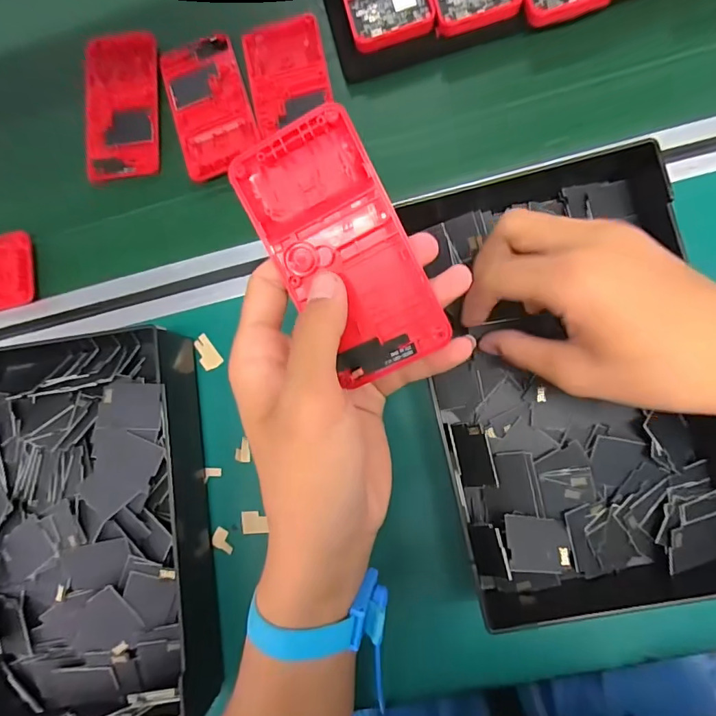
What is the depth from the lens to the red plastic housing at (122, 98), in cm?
38.5
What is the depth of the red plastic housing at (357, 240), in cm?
22.0
